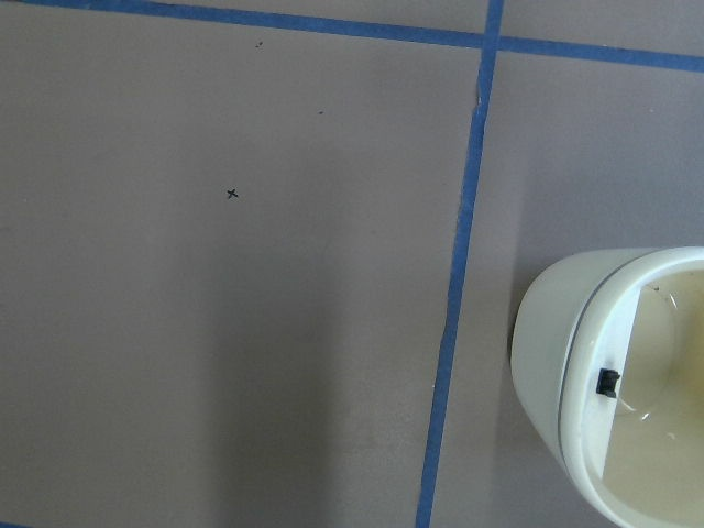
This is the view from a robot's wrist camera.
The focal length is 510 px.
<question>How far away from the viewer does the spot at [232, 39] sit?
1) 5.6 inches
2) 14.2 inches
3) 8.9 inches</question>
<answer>2</answer>
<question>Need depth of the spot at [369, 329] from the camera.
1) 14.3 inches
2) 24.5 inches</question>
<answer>1</answer>
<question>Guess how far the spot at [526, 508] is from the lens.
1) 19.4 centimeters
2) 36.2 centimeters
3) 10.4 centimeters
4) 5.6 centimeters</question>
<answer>2</answer>
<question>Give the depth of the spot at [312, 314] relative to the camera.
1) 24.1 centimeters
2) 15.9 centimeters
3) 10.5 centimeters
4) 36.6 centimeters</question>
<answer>4</answer>
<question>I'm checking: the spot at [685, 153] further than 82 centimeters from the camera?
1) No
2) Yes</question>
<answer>1</answer>
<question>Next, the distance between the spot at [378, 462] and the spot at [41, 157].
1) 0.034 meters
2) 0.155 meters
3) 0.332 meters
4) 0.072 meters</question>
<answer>3</answer>
